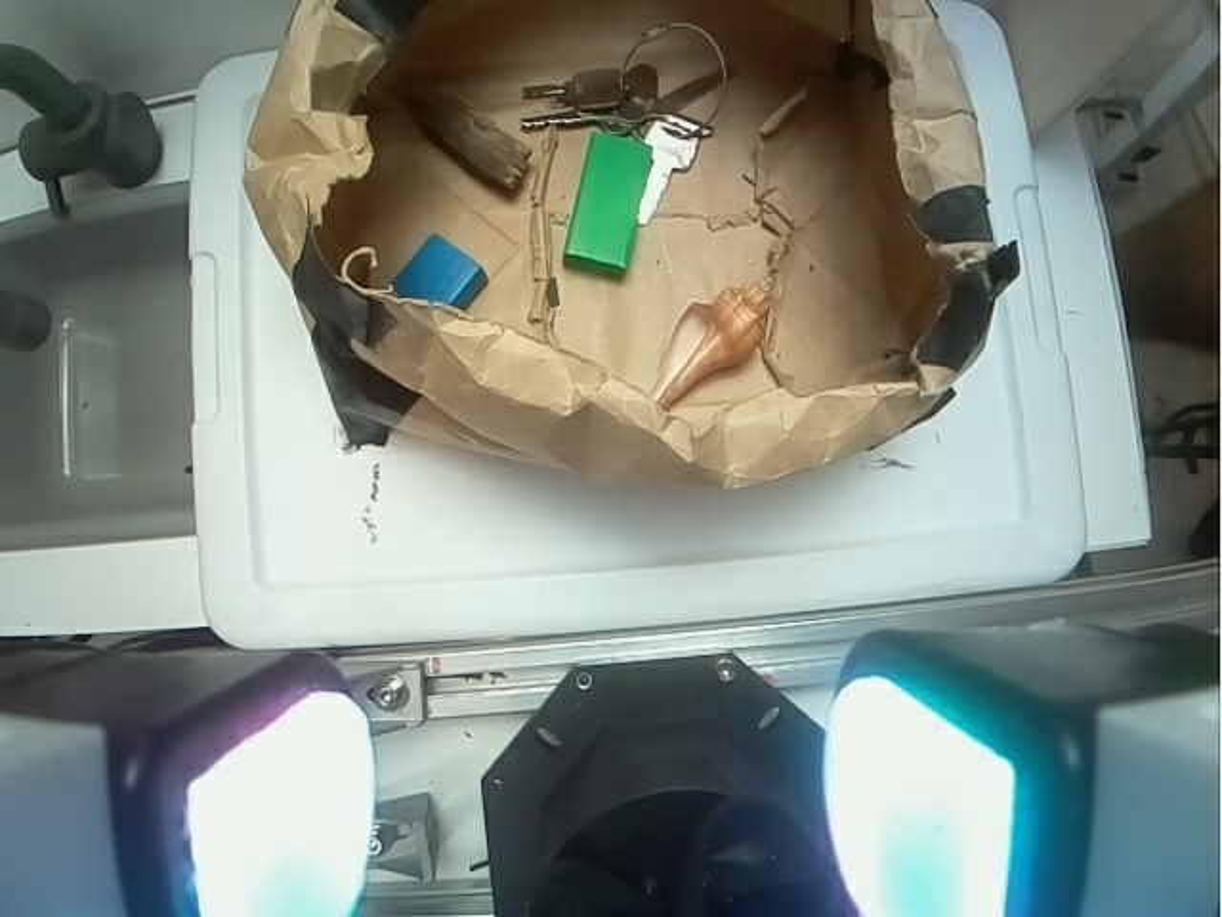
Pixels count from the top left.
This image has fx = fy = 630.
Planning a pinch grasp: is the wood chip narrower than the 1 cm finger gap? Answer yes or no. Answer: No.
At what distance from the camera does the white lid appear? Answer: 28.7 cm.
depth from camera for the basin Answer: 30.0 cm.
